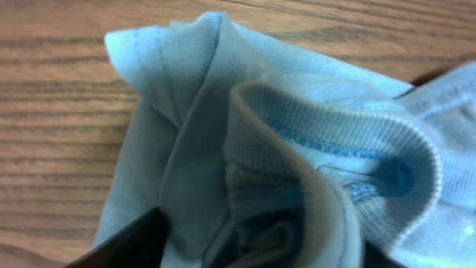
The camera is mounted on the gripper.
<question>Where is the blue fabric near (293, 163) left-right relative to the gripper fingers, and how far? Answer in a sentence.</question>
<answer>The off-center distance of the blue fabric near (293, 163) from the gripper centerline is 0.019m to the right.</answer>
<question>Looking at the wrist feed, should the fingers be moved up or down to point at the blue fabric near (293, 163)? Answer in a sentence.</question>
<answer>In the camera picture, the jaws need to travel toward the blue fabric near (293, 163) by going up.</answer>
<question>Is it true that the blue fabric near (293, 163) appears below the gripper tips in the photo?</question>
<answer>No.</answer>
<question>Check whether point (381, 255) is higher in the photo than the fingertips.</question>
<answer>No.</answer>
